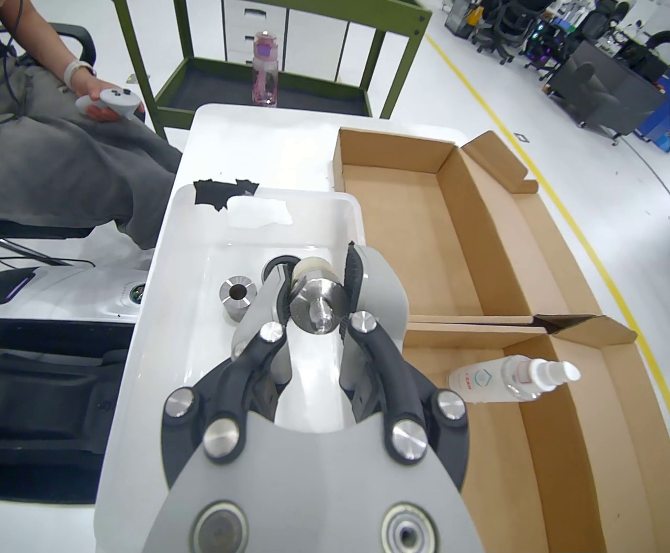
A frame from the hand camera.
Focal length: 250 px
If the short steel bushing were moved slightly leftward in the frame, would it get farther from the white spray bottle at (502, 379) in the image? yes
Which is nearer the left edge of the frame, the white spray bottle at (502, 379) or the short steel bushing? the short steel bushing
